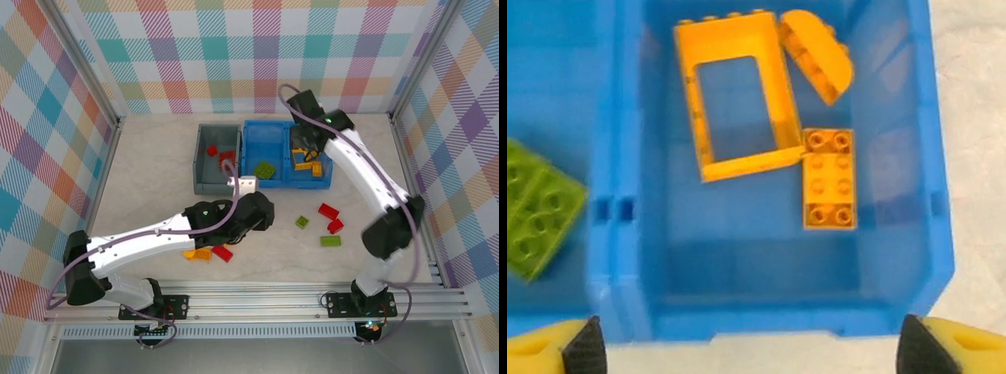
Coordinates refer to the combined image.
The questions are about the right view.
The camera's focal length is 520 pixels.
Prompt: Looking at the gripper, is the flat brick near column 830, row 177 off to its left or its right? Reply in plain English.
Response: To line up with the flat brick near column 830, row 177, the gripper must shift right.

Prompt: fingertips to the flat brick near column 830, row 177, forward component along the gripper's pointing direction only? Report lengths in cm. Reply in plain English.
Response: Along the gripper's pointing direction, the flat brick near column 830, row 177 lies ahead of the fingertips by 22.0 cm.

